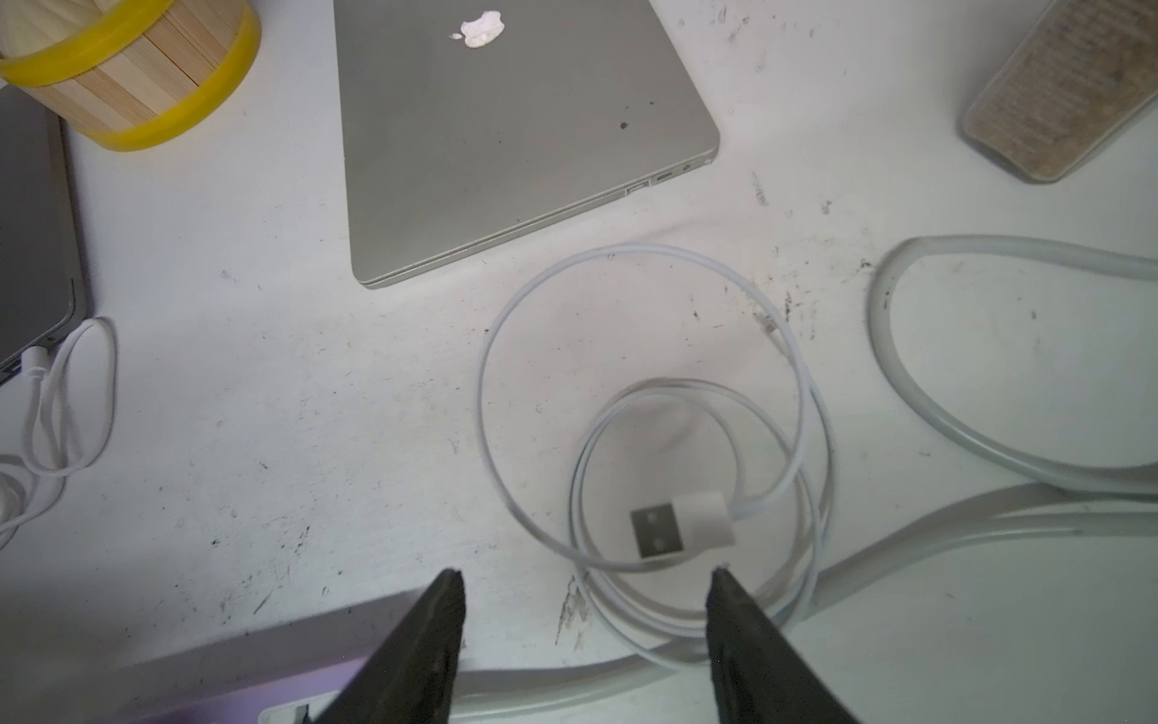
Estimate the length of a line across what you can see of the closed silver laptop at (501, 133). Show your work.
Physical size ≈ 23.2 cm
Edges: (343, 145), (713, 119)
Size in the image = √((713 − 343)² + (145 − 119)²) = 371 px
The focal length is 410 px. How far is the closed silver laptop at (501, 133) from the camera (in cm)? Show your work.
Distance = focal length × physical size ÷ size in the image = 410 × 23.2 ÷ 371 = 25.6 cm
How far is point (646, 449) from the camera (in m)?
0.18
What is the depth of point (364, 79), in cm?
28.4
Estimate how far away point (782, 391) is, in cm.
18.1
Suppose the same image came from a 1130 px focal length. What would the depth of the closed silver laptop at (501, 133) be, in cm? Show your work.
Distance = focal length × physical size ÷ size in the image = 1130 × 23.2 ÷ 371 = 70.7 cm
